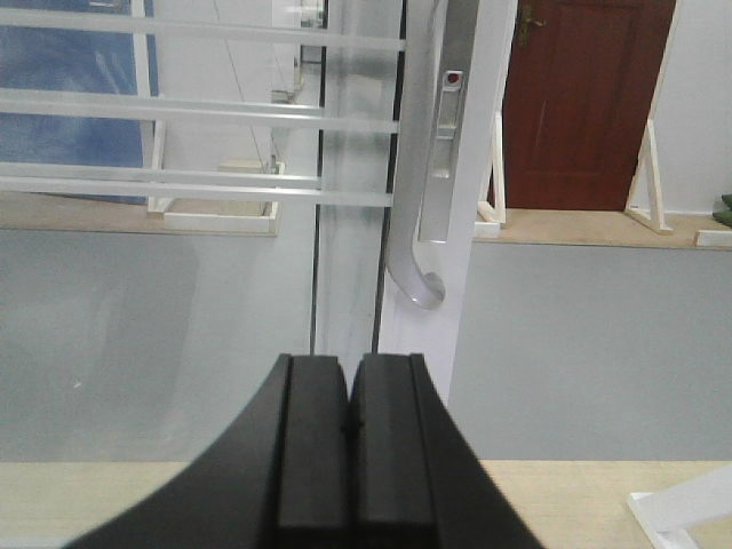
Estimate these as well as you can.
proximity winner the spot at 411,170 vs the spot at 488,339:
spot at 411,170
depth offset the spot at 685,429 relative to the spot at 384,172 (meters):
1.07
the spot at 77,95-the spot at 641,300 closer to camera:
spot at 77,95
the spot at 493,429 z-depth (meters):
1.52
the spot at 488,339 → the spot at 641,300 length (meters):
0.76
